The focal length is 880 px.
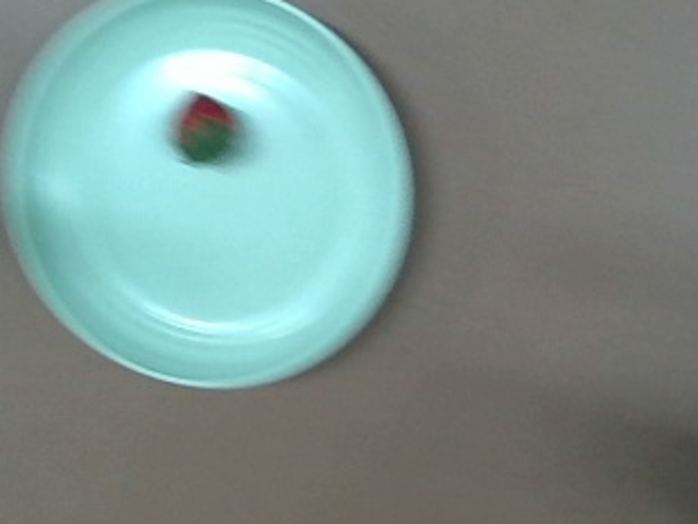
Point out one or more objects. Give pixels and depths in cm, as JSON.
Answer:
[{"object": "strawberry", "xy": [206, 129], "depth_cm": 42.2}, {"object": "plate", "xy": [233, 276], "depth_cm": 45.5}]

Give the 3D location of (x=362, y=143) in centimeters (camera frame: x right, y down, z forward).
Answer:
(0.7, -5.8, 43.1)

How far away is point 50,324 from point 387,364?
185mm

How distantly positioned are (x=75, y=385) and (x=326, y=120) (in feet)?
0.665

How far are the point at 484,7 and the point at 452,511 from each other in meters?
0.264

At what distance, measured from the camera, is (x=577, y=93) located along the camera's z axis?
16.82 inches

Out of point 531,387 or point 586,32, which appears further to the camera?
point 531,387

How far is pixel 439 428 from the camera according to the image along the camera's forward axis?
1.527 ft

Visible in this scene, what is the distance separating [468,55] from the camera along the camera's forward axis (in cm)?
43.0

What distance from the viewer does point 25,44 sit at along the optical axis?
1.489 feet

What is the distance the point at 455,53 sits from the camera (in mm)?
430

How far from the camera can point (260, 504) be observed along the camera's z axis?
485 mm

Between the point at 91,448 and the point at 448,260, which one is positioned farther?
the point at 91,448

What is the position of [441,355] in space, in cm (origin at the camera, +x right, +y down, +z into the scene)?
(4.9, 4.9, 45.8)

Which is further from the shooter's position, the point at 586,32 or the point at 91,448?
the point at 91,448

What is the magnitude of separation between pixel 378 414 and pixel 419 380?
1.15 inches

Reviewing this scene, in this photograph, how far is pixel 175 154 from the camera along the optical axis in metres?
0.448

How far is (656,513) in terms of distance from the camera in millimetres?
461
